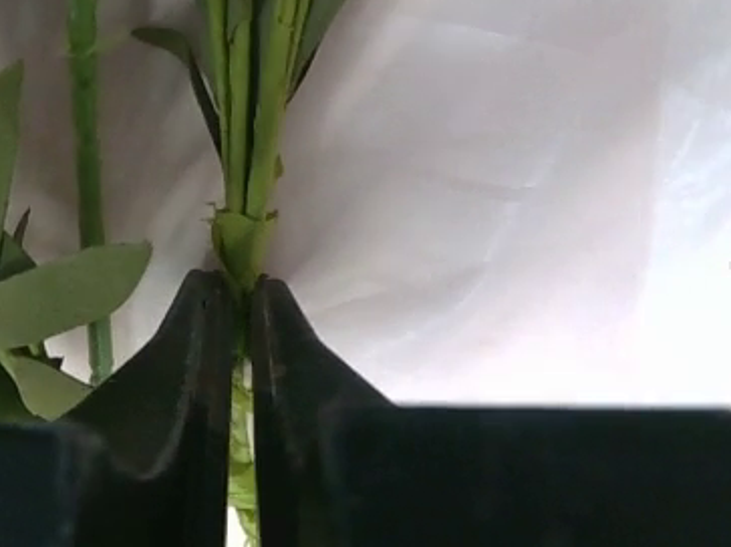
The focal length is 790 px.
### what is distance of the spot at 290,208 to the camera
5.7 inches

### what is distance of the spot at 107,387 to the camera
3.6 inches

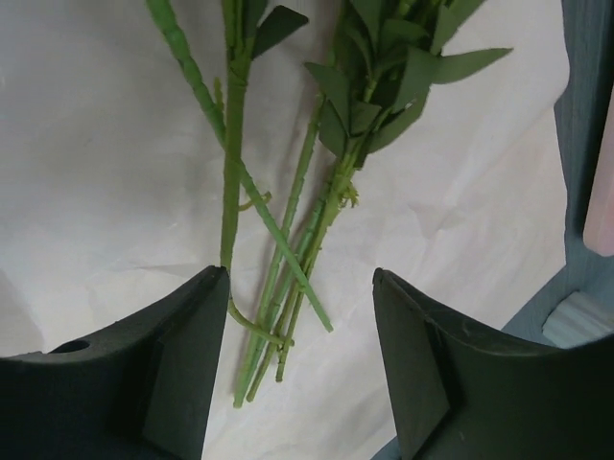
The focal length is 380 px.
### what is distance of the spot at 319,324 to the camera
10.4 inches

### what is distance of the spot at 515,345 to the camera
2.9 inches

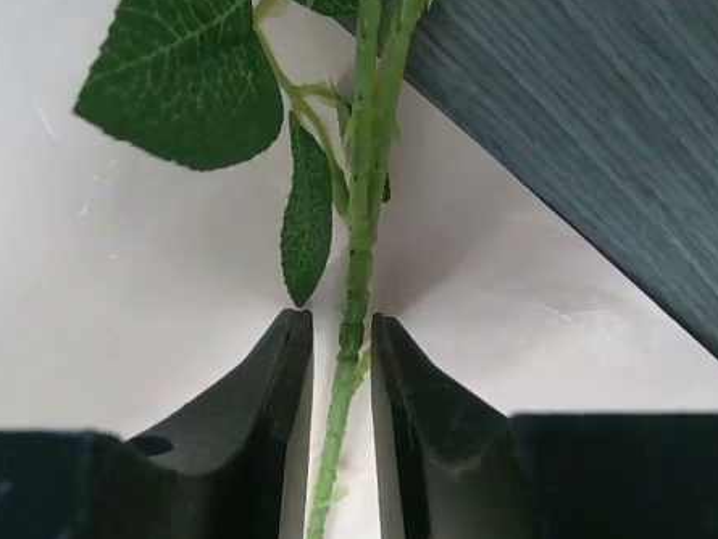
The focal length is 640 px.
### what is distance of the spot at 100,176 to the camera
5.5 inches

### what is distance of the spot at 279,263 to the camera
5.9 inches

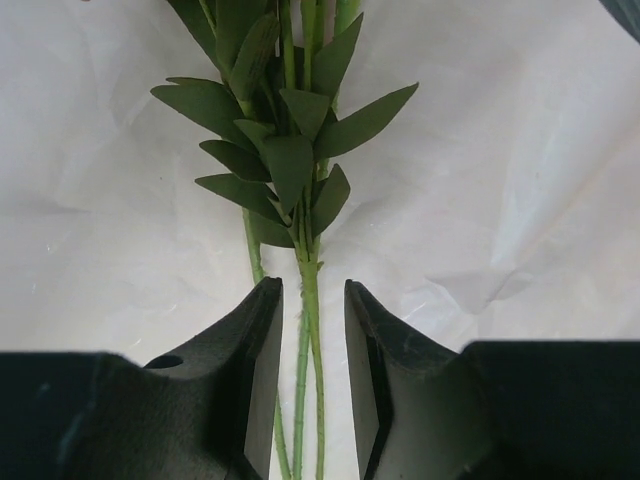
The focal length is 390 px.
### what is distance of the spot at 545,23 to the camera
6.1 inches

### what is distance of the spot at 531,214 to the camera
7.7 inches

